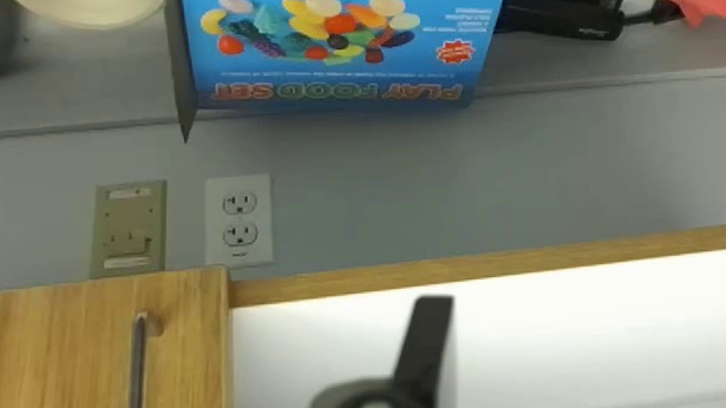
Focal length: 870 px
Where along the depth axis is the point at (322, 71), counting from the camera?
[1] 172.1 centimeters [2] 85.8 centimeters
[2]
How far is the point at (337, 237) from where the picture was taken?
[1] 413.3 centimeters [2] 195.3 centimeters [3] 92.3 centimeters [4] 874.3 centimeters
[3]
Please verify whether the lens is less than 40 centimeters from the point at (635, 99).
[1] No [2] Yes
[1]
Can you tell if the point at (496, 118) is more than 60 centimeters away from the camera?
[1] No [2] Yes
[2]
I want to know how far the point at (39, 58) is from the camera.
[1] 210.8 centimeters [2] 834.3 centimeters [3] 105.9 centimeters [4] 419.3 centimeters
[3]
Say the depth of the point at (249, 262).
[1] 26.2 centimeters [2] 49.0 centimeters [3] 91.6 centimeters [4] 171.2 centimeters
[3]
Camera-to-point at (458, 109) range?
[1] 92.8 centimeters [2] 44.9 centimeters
[1]
